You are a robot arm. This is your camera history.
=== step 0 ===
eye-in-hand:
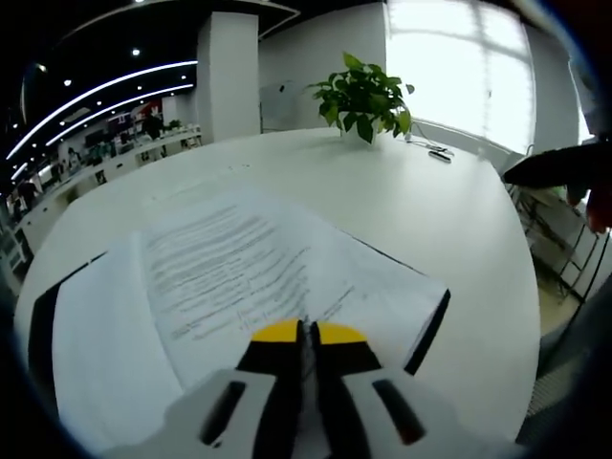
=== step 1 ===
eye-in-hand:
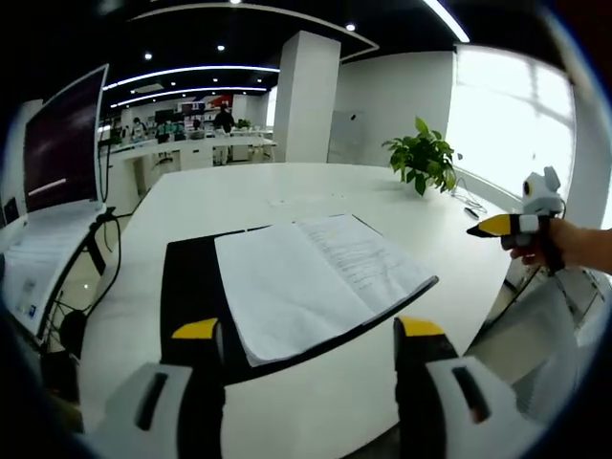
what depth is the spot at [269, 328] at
0.236 m
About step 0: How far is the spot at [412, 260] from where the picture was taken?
0.183 m
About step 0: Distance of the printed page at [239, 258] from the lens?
0.170 m
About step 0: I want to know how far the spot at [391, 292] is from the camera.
0.136 m
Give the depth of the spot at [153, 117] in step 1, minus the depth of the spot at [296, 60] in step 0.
1.217 m
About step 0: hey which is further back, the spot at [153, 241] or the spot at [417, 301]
the spot at [153, 241]
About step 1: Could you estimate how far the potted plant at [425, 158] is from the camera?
0.781 m
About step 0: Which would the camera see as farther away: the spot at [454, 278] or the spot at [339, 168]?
the spot at [339, 168]
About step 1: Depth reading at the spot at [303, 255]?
0.377 m
